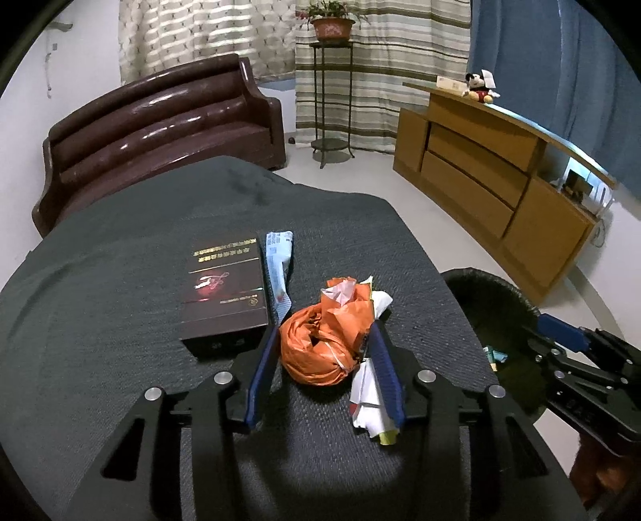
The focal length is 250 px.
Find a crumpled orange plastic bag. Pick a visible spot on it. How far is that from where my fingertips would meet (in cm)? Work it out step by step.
Where the fingertips would meet: pixel (325, 333), depth ≈ 13.1 cm
Crumpled orange plastic bag: pixel (320, 348), depth ≈ 10.9 cm
Forward = object depth - fingertip depth = 10.9 - 13.1 = -2.2 cm
Right of the fingertips ≈ -0.2 cm
Down from the fingertips ≈ 0.2 cm
Total distance = sqrt(forward^2 + right^2 + down^2) = sqrt((-2.2)^2 + (-0.2)^2 + 0.2^2) = 2.2 cm
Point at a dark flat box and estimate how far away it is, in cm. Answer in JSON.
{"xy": [224, 288], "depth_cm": 14.8}
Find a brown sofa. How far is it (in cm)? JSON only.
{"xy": [160, 120], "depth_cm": 130.6}
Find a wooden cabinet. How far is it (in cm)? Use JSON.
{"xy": [500, 180], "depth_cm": 82.3}
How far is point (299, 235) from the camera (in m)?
0.216
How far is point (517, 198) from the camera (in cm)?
77.2
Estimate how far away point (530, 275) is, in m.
0.799
